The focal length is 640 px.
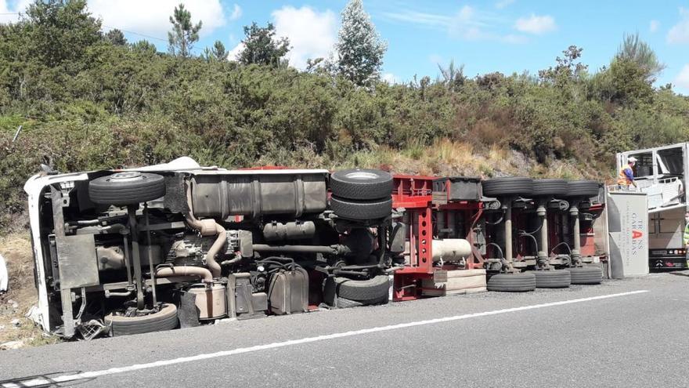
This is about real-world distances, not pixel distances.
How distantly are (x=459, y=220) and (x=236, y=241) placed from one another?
443cm

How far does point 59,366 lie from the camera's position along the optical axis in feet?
18.1

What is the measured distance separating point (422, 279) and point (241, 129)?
286 inches

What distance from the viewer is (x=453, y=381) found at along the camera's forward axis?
509cm

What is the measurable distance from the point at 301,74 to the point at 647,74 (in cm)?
2531

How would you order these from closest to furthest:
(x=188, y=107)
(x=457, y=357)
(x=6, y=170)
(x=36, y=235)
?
(x=457, y=357) < (x=36, y=235) < (x=6, y=170) < (x=188, y=107)

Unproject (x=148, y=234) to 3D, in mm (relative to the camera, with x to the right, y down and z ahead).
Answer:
(-2356, 489, 7746)

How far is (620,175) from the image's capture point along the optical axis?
50.8ft

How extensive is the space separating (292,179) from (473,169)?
12570 millimetres

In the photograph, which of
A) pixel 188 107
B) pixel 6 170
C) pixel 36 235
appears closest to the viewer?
pixel 36 235

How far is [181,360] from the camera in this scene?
566 centimetres

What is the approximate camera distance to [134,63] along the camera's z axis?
22.4m

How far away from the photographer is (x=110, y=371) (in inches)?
208

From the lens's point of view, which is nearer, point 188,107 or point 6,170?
point 6,170

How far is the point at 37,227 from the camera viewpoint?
740 cm

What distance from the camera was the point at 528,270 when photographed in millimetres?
11844

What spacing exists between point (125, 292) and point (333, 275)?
9.33 feet

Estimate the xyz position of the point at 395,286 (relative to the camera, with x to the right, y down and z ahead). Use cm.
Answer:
(81, 149, 1041)

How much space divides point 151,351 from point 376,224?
13.3 feet

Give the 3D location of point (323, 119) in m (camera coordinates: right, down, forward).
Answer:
(-0.57, -2.05, 17.80)

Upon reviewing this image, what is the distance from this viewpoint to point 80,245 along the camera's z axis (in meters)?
7.30

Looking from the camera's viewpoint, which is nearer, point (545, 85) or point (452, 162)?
point (452, 162)

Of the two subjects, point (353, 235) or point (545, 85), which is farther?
point (545, 85)
